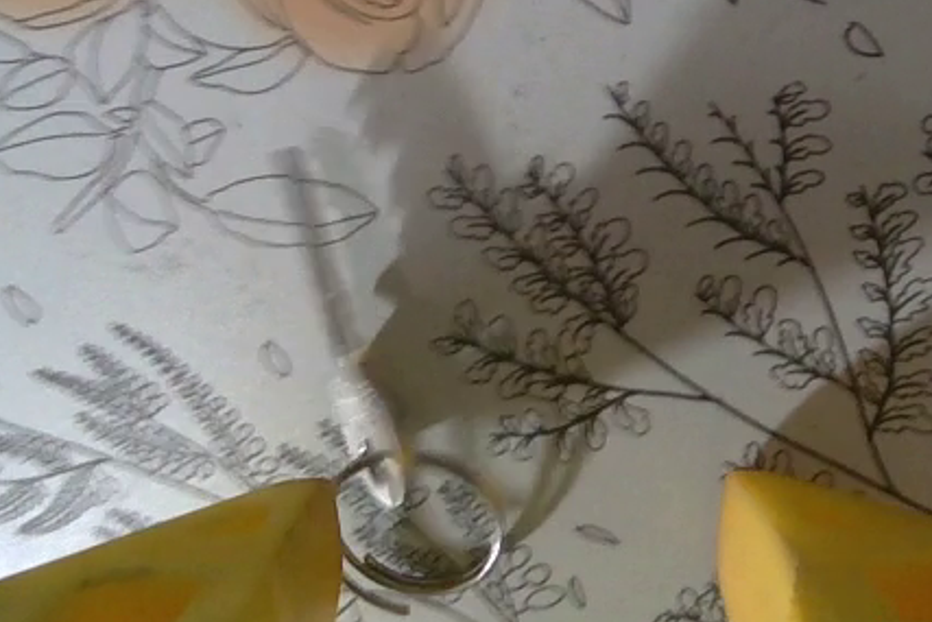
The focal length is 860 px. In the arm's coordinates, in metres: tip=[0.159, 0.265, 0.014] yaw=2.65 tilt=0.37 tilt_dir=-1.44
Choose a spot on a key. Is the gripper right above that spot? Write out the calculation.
Key: at (339, 295)
Spot straight below the gripper: (538, 505)
Gap right in the image ≈ -0.022 m
Gap up in the image ≈ 0.024 m
Image right, in the arm's axes = (cos(yaw), sin(yaw)) = (cos(2.65), sin(2.65)) = (-0.882, 0.472)
Image up, in the arm's axes = (-sin(yaw), cos(yaw)) = (-0.472, -0.882)
Move = gap right × image right + gap up × image up = -0.022 × (-0.882, 0.472) + 0.024 × (-0.472, -0.882) = (0.008, -0.032) m
New position = tip + move = (0.159, 0.265) + (0.008, -0.032) = (0.167, 0.233) m
Length of the move = √(0.008² + (-0.032)²) = 0.033 m
Lined up (within 0.02 m)? 0.033 ≥ 0.02, so no
